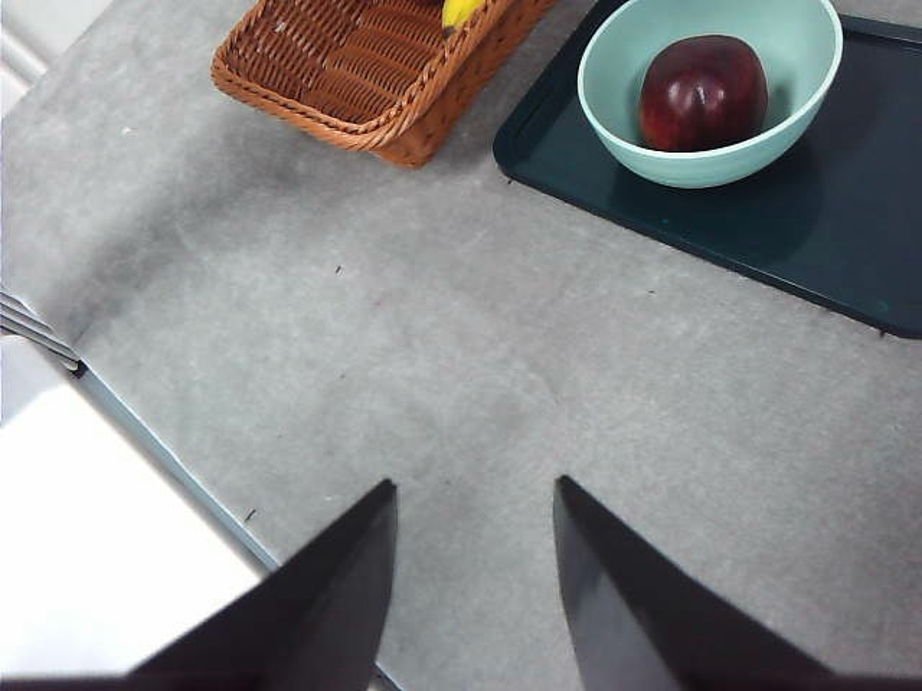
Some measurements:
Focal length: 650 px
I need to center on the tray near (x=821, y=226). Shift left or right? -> right
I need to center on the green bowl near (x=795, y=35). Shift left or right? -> right
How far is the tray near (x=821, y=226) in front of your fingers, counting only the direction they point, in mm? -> 211 mm
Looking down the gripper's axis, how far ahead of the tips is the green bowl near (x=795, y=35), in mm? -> 253 mm
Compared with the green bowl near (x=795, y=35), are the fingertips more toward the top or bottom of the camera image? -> bottom
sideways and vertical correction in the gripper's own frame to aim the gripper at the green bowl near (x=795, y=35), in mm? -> right: 160 mm / up: 98 mm
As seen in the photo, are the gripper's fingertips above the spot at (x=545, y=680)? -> yes
